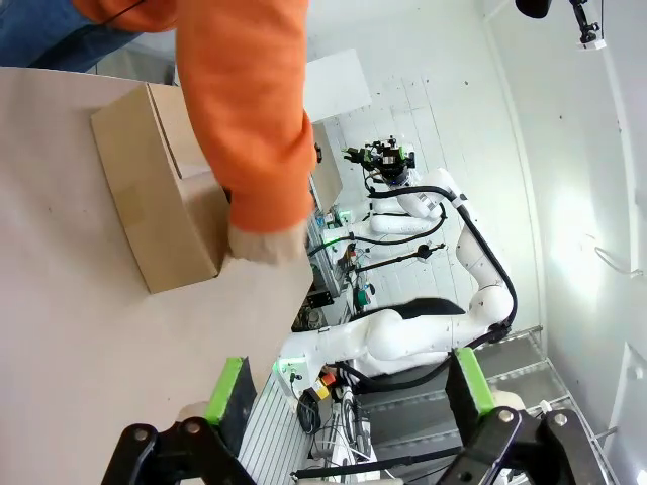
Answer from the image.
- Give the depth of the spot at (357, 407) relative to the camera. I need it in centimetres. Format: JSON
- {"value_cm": 137.8}
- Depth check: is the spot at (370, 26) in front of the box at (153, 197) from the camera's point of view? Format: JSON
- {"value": false}
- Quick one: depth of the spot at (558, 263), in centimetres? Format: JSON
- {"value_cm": 288.8}
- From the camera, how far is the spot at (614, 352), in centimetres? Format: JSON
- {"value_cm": 209.4}
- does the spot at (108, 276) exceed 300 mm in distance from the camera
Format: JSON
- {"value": true}
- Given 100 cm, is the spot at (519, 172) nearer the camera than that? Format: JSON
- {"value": false}
